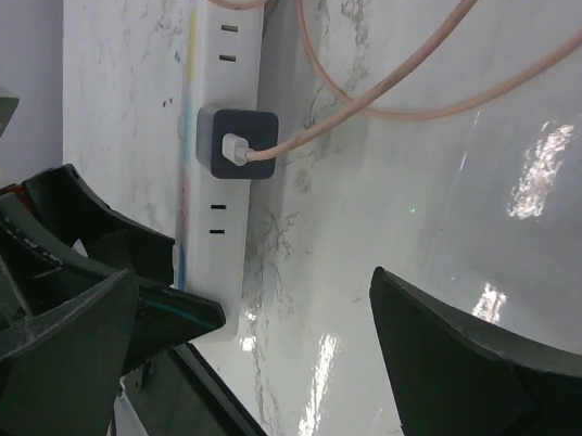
Prompt: Looking down the gripper's axis, how far ahead of the tips is the power strip @ x=223, y=36? Reply in plain English.
Response: 0.107 m.

Prompt: In the left-right direction, how far is the power strip @ x=223, y=36 from the fingers? Reply in plain English.
Response: 0.013 m to the left or so.

